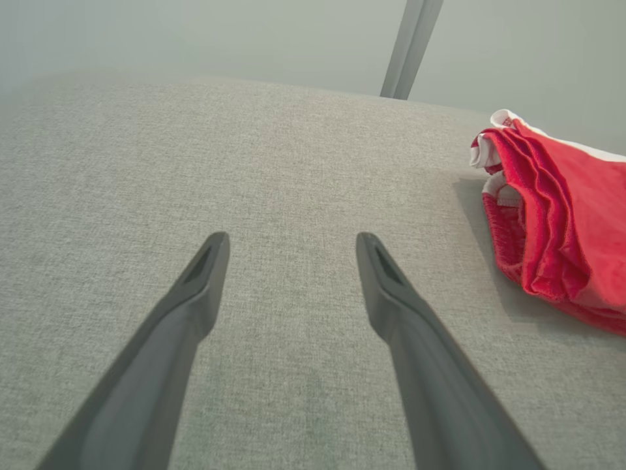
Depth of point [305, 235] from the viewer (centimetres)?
20.3
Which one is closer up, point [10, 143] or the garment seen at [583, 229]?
garment seen at [583, 229]
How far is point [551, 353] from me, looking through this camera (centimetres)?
18.0
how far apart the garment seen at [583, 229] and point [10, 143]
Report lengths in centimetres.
39.4
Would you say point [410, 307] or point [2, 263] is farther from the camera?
point [2, 263]
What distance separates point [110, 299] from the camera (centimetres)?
15.4
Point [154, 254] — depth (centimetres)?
17.4
